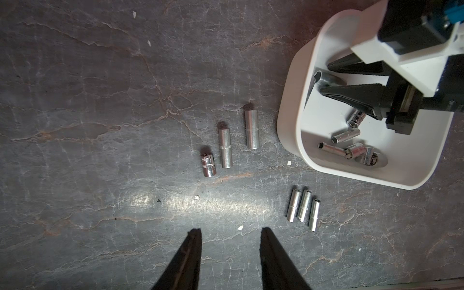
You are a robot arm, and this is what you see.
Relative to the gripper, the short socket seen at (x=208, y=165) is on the left.
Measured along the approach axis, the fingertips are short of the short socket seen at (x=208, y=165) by 10.8 cm.
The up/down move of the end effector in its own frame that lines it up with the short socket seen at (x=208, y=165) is 2.7 cm down.
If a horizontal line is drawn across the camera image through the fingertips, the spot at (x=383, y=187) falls above it.
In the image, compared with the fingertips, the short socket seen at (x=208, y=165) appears higher.
